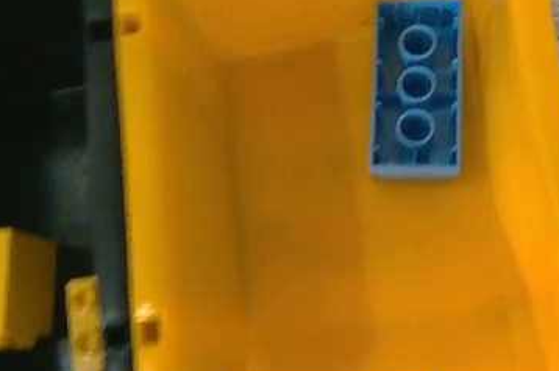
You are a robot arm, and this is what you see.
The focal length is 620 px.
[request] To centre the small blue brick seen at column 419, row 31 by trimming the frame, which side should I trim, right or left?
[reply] left
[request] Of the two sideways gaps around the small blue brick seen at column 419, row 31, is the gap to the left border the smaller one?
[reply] no
